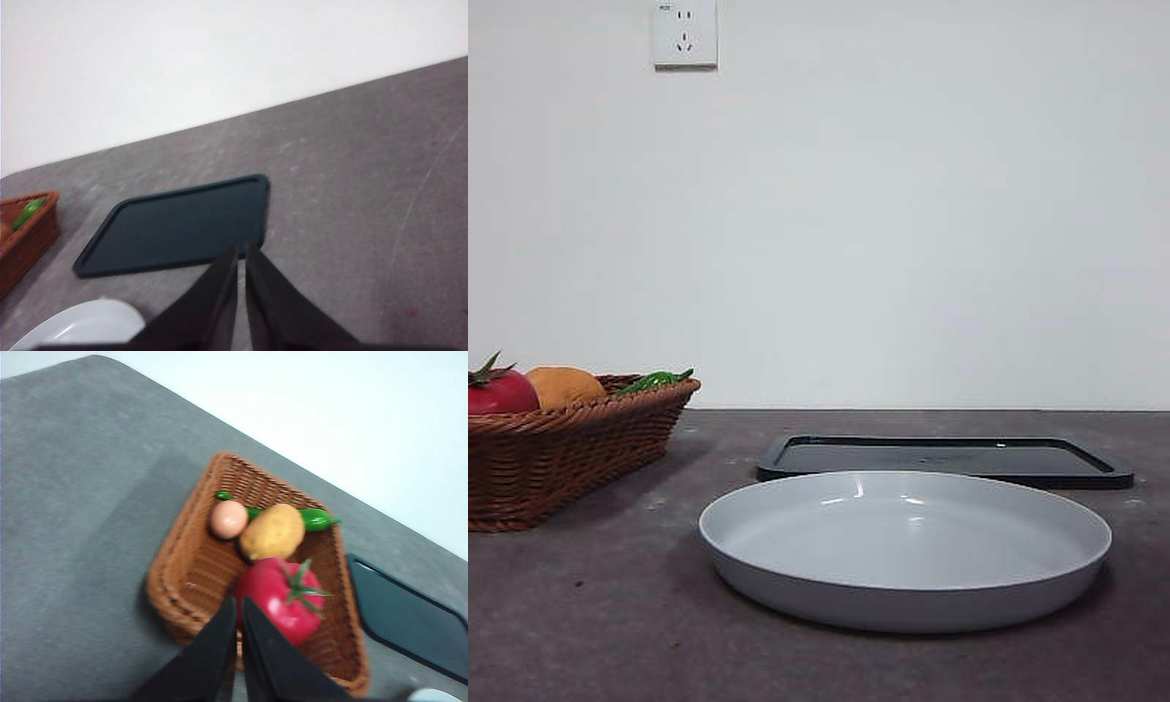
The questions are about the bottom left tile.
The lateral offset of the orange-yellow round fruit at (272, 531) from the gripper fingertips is 3.4cm right.
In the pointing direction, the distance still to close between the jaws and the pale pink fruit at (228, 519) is 23.9cm.
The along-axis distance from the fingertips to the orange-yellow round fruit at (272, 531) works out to 22.1cm.
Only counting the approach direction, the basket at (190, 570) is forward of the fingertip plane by 18.7cm.
